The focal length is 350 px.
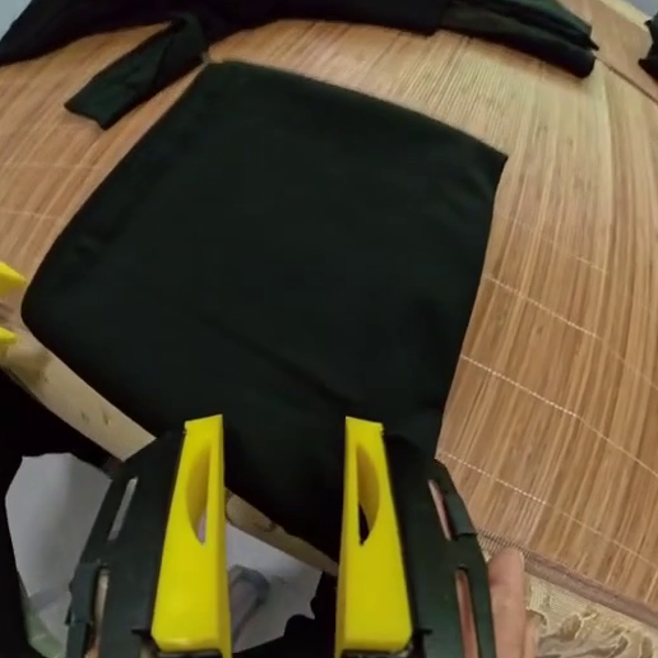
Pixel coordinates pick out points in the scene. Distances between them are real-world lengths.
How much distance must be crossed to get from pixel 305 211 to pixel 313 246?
1.41 inches

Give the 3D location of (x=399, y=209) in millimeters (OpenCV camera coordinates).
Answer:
(59, -101, 296)

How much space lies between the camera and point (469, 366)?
30.1 centimetres

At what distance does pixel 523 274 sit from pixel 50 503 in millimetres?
1415

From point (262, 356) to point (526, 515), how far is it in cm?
26.2

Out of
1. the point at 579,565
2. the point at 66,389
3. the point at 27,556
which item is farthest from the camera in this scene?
the point at 27,556

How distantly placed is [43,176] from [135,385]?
40.9 cm

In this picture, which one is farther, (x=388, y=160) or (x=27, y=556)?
(x=27, y=556)

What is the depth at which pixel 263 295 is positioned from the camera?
0.281 metres

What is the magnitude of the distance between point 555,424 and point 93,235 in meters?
0.465

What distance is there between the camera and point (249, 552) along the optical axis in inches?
33.50

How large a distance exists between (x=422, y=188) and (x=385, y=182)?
3.1cm

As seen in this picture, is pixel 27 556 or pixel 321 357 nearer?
pixel 321 357

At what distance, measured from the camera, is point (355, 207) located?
11.80 inches

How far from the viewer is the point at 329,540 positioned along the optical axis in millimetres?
233

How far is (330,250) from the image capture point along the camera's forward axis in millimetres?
289

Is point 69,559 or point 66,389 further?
point 69,559

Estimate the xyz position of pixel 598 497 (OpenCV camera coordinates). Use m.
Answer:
(0.265, 0.136, 0.259)

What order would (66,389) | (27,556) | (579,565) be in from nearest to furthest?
(579,565) → (66,389) → (27,556)

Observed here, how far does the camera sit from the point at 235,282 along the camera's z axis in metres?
0.285

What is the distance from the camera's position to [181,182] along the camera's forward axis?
31.5 cm

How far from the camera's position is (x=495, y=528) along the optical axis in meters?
0.250

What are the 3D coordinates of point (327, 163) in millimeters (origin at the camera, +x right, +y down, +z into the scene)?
(1, -150, 314)
